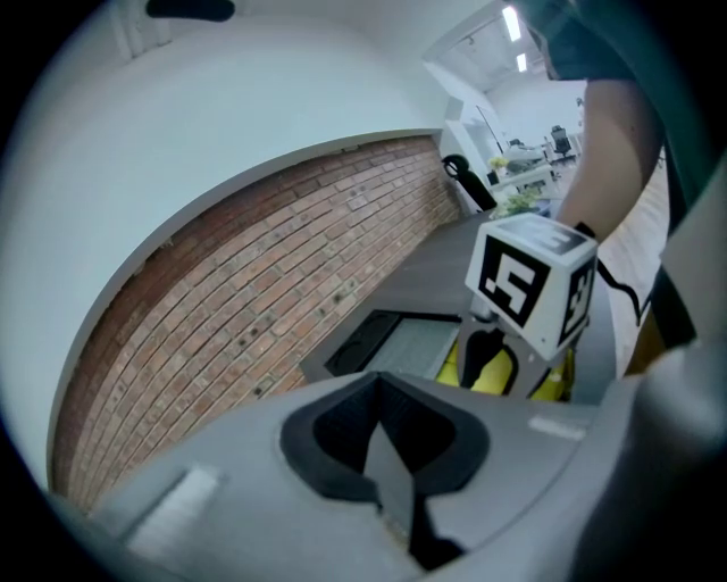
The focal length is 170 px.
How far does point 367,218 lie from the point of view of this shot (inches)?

34.5 inches.

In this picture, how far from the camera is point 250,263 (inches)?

23.3 inches.

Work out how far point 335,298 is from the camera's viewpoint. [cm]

77.5 centimetres.

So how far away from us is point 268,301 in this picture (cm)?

62.7 centimetres.

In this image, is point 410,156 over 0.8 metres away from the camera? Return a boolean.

True

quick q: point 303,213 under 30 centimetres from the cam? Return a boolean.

False

